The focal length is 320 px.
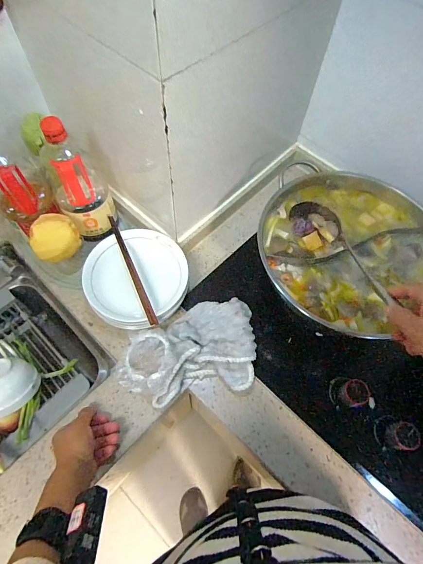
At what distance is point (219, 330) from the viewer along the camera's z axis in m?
0.585

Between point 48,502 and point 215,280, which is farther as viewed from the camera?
point 215,280

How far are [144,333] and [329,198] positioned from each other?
42.7 cm

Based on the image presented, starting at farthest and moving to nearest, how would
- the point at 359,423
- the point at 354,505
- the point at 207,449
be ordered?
the point at 207,449 → the point at 359,423 → the point at 354,505

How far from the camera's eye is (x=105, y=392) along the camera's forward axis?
0.582m

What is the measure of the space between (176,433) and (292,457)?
758 millimetres

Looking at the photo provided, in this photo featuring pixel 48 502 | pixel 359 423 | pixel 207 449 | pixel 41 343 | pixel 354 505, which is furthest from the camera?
pixel 207 449

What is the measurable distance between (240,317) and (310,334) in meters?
0.151

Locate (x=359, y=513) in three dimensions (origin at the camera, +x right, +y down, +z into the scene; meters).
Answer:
(0.230, 0.361, 0.505)

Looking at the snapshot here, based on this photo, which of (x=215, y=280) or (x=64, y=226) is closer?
(x=64, y=226)

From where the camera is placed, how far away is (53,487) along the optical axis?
1.356 ft

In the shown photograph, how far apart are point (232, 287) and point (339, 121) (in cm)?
43.2

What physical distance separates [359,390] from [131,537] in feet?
3.205

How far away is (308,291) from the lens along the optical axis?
0.526 m

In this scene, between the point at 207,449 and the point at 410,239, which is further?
the point at 207,449

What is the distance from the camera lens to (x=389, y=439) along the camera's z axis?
54.1 centimetres

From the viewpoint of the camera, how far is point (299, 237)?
0.573 meters

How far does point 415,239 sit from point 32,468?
746 mm

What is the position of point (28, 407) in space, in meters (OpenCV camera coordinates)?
(-0.341, 0.234, 0.606)

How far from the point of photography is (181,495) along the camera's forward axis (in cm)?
116.7

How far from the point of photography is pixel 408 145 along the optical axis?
2.108ft

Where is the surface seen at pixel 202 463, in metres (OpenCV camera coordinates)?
(-0.035, 0.665, 1.192)

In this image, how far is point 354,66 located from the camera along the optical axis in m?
0.623
